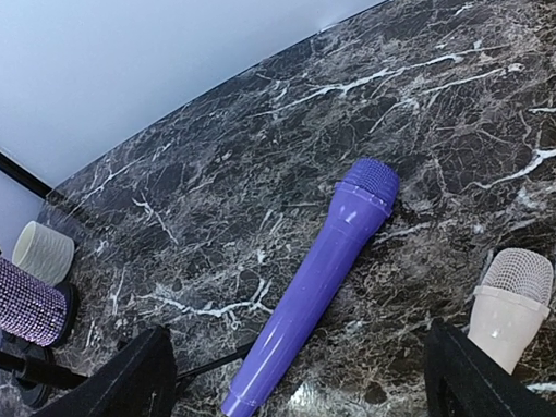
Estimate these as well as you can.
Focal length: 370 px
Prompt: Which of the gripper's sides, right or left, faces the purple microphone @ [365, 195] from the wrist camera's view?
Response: right

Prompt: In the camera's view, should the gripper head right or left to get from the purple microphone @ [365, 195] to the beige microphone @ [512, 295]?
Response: right

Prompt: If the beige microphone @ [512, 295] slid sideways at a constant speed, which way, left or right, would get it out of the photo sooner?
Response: right

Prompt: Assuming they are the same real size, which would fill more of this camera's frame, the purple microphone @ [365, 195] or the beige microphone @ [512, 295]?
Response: the beige microphone

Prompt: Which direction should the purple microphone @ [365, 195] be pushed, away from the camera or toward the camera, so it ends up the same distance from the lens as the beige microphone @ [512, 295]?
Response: toward the camera

